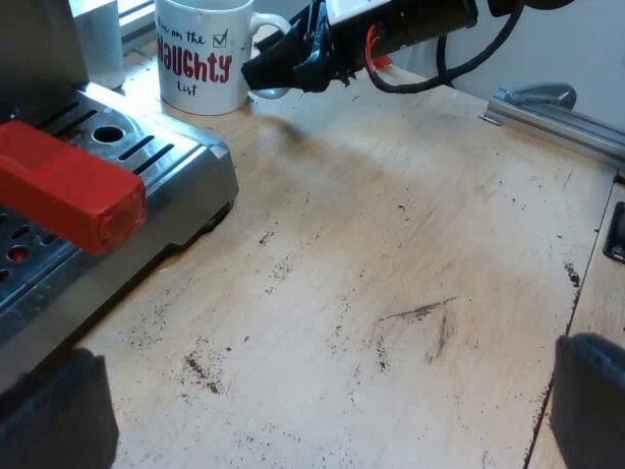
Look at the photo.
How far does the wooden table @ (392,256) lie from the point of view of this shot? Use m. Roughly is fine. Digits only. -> 0.45
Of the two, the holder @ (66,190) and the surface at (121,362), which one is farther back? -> surface at (121,362)
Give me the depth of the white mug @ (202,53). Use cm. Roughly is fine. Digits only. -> 51
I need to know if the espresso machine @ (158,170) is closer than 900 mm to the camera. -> Yes.
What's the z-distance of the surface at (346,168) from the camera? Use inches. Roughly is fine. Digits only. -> 21
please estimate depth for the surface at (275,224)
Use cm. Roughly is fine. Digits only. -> 46
